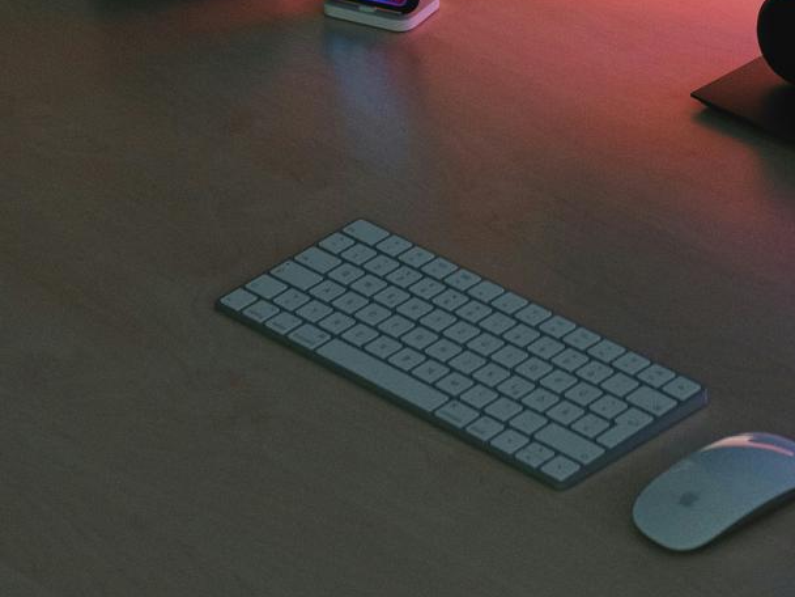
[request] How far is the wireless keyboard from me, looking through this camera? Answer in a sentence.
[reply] From where the picture was taken, the wireless keyboard is about 2.19 m away.
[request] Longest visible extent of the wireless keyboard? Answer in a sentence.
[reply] The estimated length of the wireless keyboard is 0.26 m.
